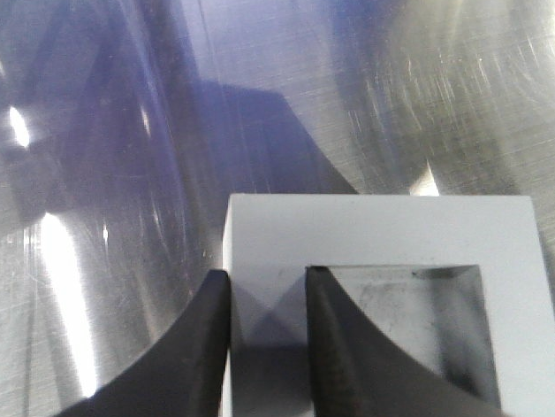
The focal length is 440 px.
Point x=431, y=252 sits 4.5 inches from the camera.
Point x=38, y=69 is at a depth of 8.0 inches.
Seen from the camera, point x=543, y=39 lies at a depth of 9.5 inches.
